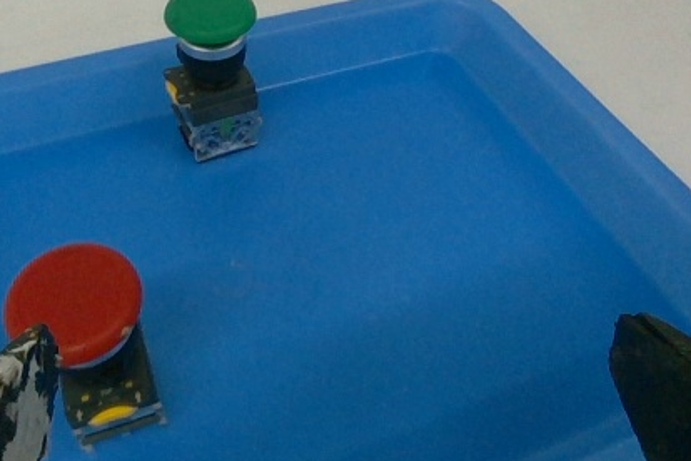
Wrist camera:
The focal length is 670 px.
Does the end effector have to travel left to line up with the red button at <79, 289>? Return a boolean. True
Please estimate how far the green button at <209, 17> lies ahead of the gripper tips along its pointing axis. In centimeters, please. Roughly 20 centimeters.
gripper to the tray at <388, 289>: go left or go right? Pretty sure it's right.
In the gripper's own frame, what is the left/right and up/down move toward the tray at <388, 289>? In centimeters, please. To line the gripper up with the tray at <388, 289> in its own frame, it should move 4 centimeters to the right and 11 centimeters down.
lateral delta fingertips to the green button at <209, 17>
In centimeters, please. Looks like 4 centimeters to the left.
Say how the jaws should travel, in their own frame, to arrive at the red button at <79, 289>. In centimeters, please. Shift 6 centimeters to the left, 5 centimeters down and 7 centimeters forward.
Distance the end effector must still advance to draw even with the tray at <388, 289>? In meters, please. The tray at <388, 289> is 0.14 meters ahead.
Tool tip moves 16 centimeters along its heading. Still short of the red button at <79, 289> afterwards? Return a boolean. False
